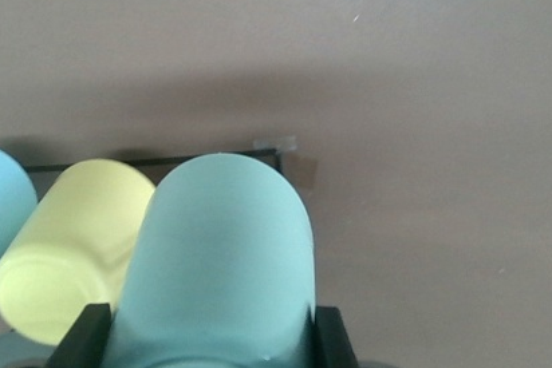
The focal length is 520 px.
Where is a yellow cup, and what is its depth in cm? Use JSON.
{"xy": [66, 261], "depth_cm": 23.7}
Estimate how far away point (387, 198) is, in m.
0.379
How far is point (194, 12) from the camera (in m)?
0.356
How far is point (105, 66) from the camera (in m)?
0.370
